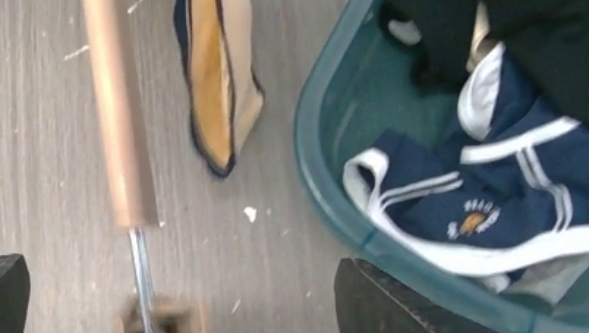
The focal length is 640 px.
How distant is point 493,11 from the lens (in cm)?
41.7

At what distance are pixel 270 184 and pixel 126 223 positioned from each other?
0.282m

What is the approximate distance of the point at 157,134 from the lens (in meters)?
0.452

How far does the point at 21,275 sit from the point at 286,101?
0.339 meters

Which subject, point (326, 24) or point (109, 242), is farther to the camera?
point (326, 24)

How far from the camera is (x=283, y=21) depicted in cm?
48.0

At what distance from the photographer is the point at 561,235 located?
1.386 feet

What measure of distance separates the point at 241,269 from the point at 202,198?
0.056 meters

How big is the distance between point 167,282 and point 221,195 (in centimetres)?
7.2

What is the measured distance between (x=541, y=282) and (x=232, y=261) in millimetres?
199

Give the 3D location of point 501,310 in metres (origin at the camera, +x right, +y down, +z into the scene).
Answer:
(0.112, 0.080, 0.369)

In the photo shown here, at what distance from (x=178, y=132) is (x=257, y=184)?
6.8cm

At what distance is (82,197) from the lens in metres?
0.436

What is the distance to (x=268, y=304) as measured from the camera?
17.17 inches

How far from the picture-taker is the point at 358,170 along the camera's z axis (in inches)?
16.63

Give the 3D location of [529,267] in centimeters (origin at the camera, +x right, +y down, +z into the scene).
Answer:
(14.7, 6.5, 43.0)

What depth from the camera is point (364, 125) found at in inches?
18.30

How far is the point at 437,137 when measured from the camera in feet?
1.534

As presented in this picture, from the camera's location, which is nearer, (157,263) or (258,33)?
(157,263)

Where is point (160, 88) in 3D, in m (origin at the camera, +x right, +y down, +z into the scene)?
(-0.099, -0.057, 0.458)

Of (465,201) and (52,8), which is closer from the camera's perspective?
(465,201)
